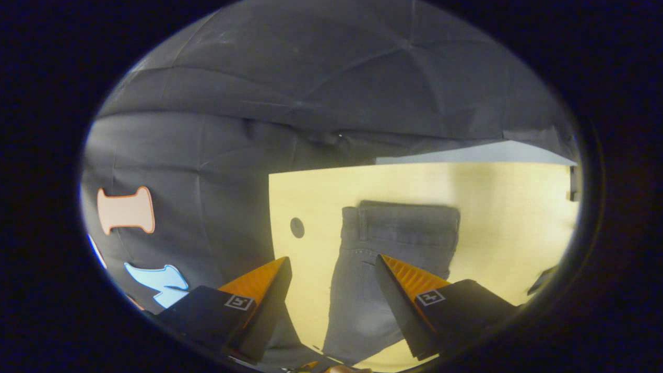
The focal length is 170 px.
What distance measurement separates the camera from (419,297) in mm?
61

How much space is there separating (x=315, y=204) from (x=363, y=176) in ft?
0.420

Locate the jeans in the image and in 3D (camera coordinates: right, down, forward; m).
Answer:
[393, 243], at (0.087, 0.087, 0.216)

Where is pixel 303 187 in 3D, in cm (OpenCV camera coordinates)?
(-6.3, 0.0, 37.9)

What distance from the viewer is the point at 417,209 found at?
0.197 meters

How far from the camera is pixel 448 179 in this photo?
19.5cm

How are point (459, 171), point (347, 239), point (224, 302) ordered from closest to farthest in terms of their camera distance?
point (224, 302), point (459, 171), point (347, 239)

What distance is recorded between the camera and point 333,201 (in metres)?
0.323

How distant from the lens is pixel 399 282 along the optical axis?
8.8 centimetres

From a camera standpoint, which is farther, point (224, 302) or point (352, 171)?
point (352, 171)

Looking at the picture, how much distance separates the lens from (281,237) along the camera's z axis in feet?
1.489

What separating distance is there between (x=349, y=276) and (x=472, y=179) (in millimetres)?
264

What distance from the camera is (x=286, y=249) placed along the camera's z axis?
1.452 ft

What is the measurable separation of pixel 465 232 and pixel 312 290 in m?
0.408

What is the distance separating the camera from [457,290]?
0.056 metres

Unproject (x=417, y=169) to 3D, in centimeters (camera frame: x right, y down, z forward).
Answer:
(12.3, -3.1, 22.5)

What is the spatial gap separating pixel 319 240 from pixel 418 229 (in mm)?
223

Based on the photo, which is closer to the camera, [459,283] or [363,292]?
[459,283]
